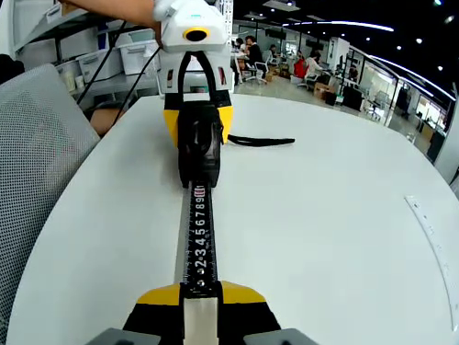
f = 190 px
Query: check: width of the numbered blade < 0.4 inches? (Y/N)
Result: N
